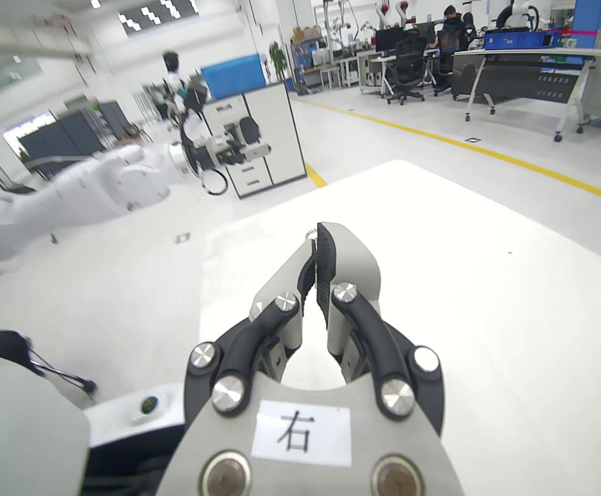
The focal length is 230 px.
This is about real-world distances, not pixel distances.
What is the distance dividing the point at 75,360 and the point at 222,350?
195.5 cm

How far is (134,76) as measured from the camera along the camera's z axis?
15.182 feet

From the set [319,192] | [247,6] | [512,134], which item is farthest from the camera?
[247,6]

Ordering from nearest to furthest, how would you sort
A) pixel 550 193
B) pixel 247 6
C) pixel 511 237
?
1. pixel 511 237
2. pixel 550 193
3. pixel 247 6

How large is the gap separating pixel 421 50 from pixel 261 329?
170.60 inches

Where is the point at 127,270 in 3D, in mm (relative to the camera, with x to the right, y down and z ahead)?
(-1482, 191, 1934)

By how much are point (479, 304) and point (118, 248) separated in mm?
2936

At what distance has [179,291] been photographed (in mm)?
1549

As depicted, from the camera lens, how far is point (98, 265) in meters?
2.150

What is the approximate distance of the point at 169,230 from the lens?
228.7cm

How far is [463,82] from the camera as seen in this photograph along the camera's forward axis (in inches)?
106.16

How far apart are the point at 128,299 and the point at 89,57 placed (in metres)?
6.083

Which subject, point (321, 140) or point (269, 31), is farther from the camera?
point (269, 31)

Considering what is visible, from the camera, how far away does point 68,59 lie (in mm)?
4009

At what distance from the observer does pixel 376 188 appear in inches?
21.78

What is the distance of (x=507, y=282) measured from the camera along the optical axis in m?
0.298

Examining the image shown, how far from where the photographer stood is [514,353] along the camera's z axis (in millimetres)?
237

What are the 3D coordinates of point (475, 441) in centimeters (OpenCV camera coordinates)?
(16.0, 17.7, 19.7)

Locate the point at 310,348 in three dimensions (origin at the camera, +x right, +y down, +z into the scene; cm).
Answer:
(1.5, 13.4, 31.2)

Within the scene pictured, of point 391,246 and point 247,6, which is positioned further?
point 247,6

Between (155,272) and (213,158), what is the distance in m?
1.728

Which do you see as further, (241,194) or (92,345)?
(241,194)

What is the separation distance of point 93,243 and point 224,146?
3.128 metres
